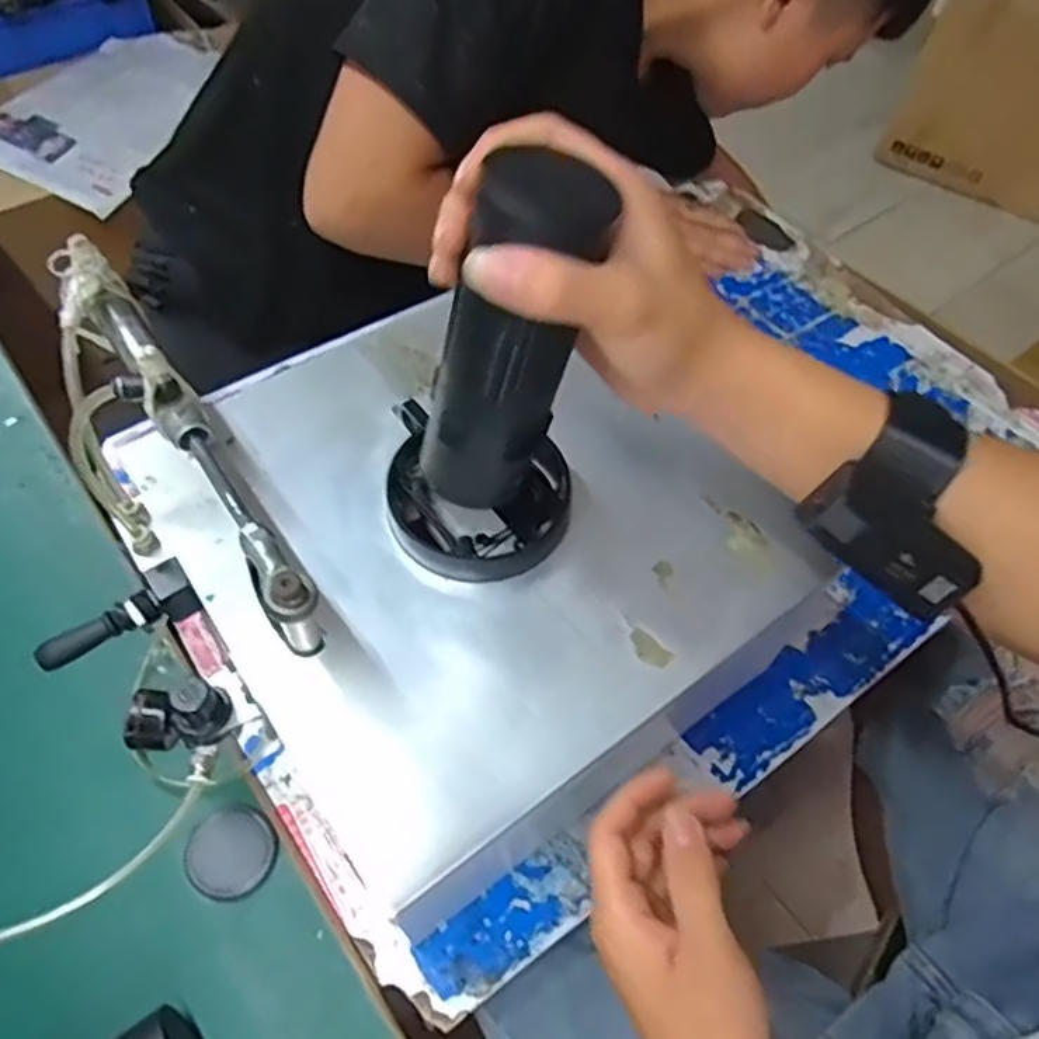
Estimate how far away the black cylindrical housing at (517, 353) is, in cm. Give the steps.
Edge pixels: (559, 151), (482, 509)
Actual size ≈ 15.7 cm
Size in pixels = √((559 − 482)² + (509 − 151)²) = 366 px
Focal length ≈ 800 px
Depth = focal length × actual size ÷ size in pixels = 800 × 15.7 ÷ 366 = 34.3 cm
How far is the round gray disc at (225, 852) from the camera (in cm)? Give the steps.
Edge pixels: (231, 803), (231, 901)
Actual size ≈ 5.9 cm
Size in pixels = 901 − 803 = 98 px
Depth = focal length × actual size ÷ size in pixels = 800 × 5.9 ÷ 98 = 48.2 cm
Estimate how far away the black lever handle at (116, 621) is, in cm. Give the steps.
Edge pixels: (37, 664), (190, 582)
Actual size ≈ 10.0 cm
Size in pixels = √((190 − 37)² + (664 − 582)²) = 174 px
Depth = focal length × actual size ÷ size in pixels = 800 × 10.0 ÷ 174 = 46.0 cm
